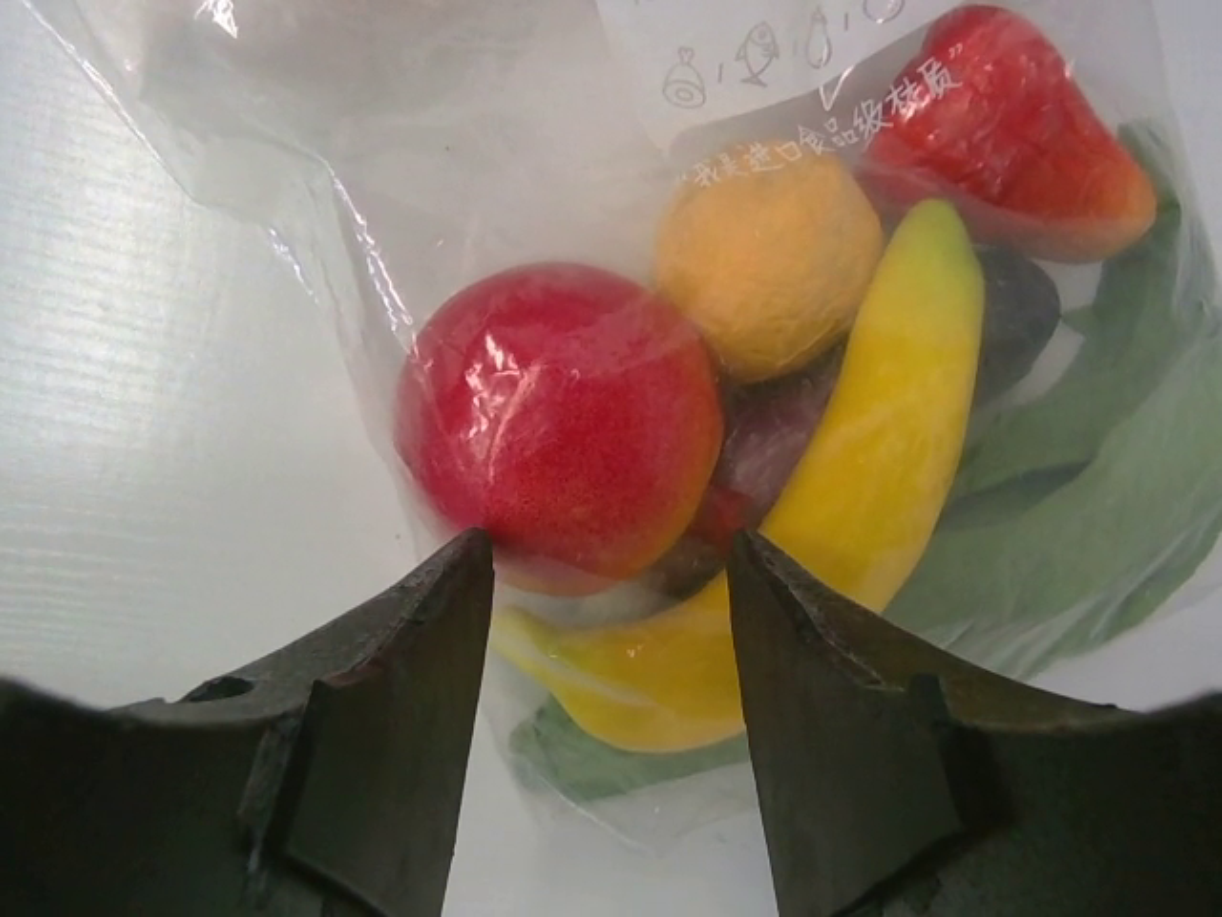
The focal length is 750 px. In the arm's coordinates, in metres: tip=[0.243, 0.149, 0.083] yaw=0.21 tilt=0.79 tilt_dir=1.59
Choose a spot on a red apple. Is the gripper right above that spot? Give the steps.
Red apple: at (554, 421)
Where the gripper would land: (606, 540)
Error right in the image ≈ -0.010 m
Error up in the image ≈ 0.025 m
Image right, in the arm's axes = (cos(yaw), sin(yaw)) = (cos(0.21), sin(0.21)) = (0.978, 0.208)
Image up, in the arm's axes = (-sin(yaw), cos(yaw)) = (-0.208, 0.978)
Move = error right × image right + error up × image up = -0.010 × (0.978, 0.208) + 0.025 × (-0.208, 0.978) = (-0.015, 0.022) m
New position = tip + move = (0.243, 0.149) + (-0.015, 0.022) = (0.228, 0.171) m
Length of the move = √((-0.015)² + 0.022²) = 0.027 m
Lined up (within 0.02 m)? 0.027 ≥ 0.02, so no
